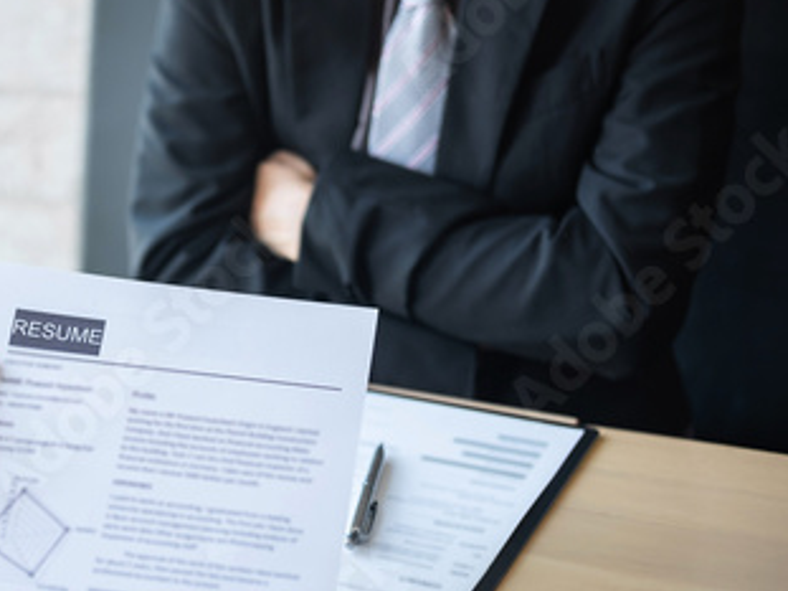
| object width the silver pen (meters) | 0.011 |
| camera-to-document on clipboard @ x=442, y=521 distance (meters) | 1.187 |
| the printed form @ x=155, y=513 depth (meters) | 0.991 |
